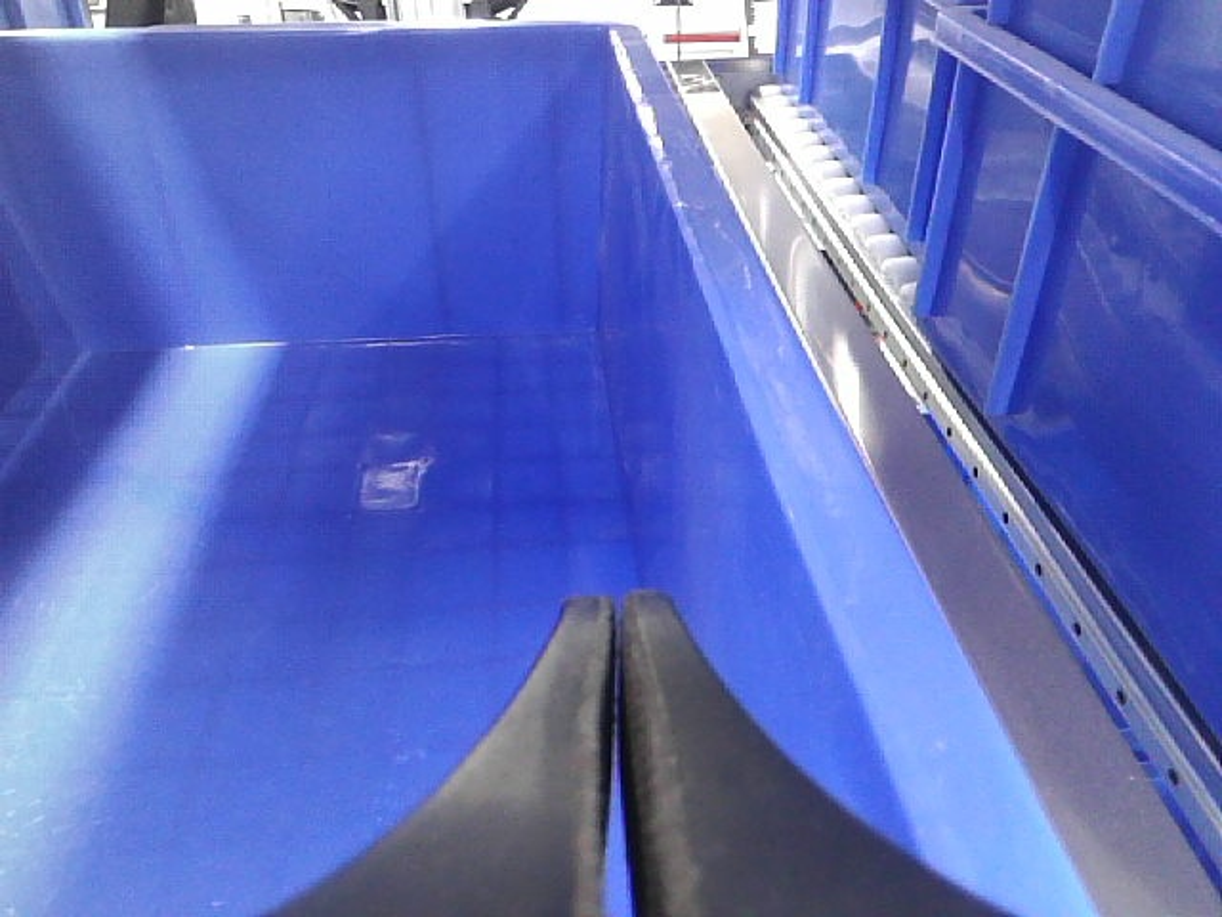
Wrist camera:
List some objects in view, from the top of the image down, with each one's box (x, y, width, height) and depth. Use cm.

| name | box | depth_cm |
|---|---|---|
| blue plastic bin | [918, 17, 304, 719] | 40.5 |
| blue plastic bin | [0, 27, 1090, 888] | 52.5 |

